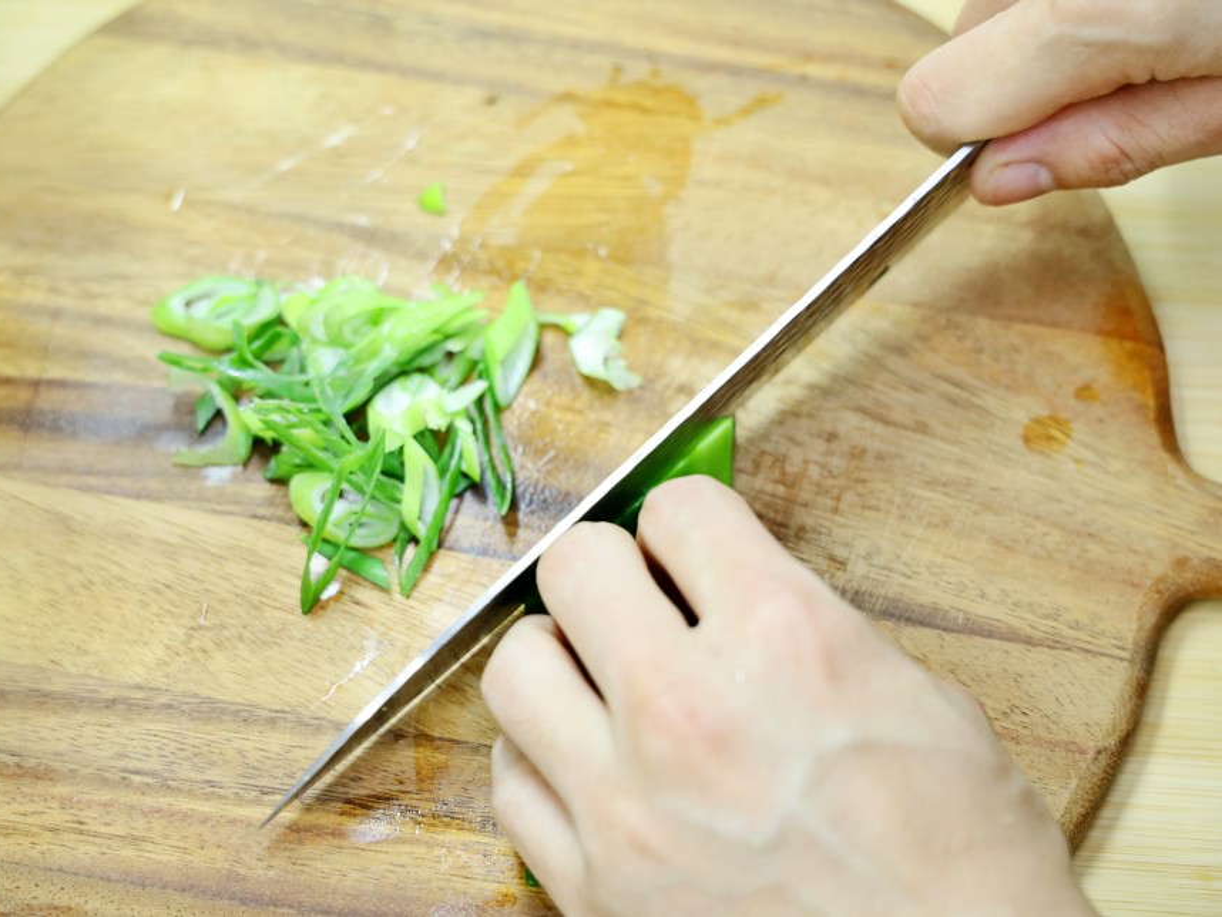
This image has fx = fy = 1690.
how long is the green onion slice at column 512, row 345
(Unit: inches)
approximately 1.1 inches
Compute the real length of the sliced scallion ring at column 343, row 511. (Unit: inches)
approximately 1.0 inches
Is the chopped green onion at column 362, row 405 more than 7 inches in width? Reply YES or NO.
NO
Could a parallel gripper set to 1 inch close around the sliced scallion ring at column 343, row 511? Reply YES or NO.
YES
How far is it from the sliced scallion ring at column 343, row 511 over to the green onion slice at column 512, row 345 (inches)?
approximately 2.1 inches
how wide the green onion slice at column 512, row 345 is (inches)?
approximately 0.5 inches
